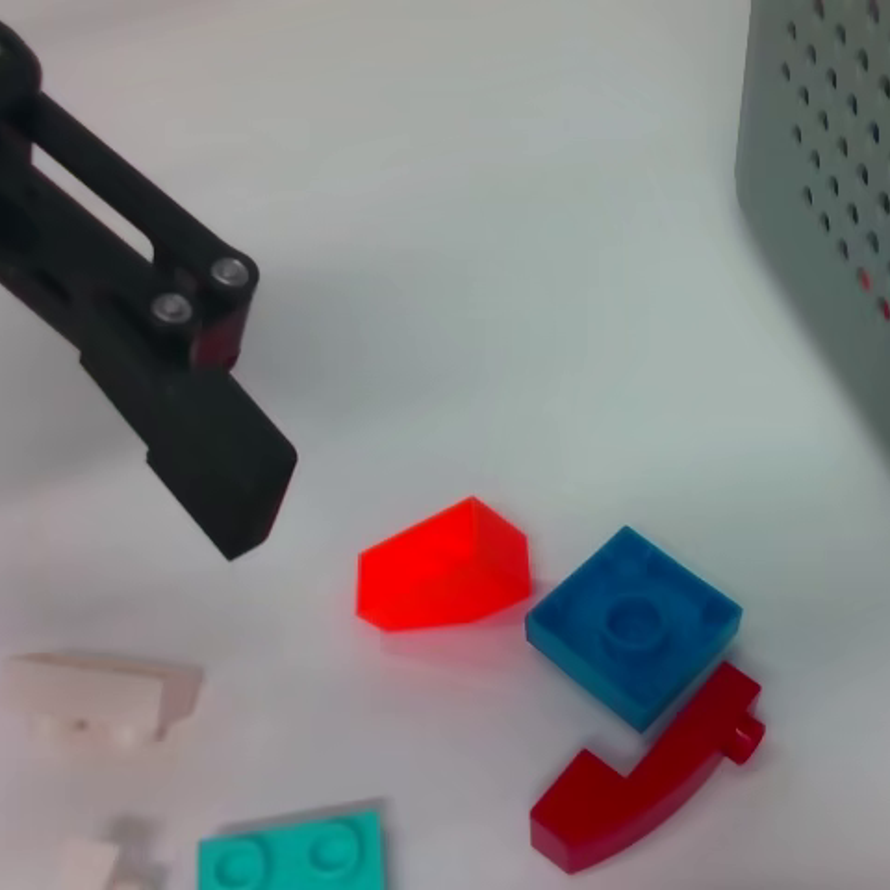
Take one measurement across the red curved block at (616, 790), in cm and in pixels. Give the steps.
Actual span ≈ 5.1 cm
Opposite edges: (538, 848), (759, 686)
Span in the image = √((759 - 538)² + (848 - 686)²) = 274 px
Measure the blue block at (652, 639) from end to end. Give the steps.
Actual span ≈ 3.4 cm
Opposite edges: (573, 573), (696, 676)
Span in the image = √((696 - 573)² + (676 - 573)²) = 160 px
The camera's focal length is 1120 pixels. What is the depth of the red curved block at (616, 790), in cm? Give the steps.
Distance = focal length × actual span / span in the image = 1120 × 5.1 / 274 = 20.8 cm
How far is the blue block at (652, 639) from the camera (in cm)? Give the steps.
Distance = focal length × actual span / span in the image = 1120 × 3.4 / 160 = 23.8 cm
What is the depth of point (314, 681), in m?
0.232
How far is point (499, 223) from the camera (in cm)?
32.8
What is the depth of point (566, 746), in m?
0.224
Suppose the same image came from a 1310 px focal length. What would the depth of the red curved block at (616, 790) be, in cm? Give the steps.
Distance = focal length × actual span / span in the image = 1310 × 5.1 / 274 = 24.4 cm
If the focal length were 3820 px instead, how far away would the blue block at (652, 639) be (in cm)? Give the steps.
Distance = focal length × actual span / span in the image = 3820 × 3.4 / 160 = 81.2 cm
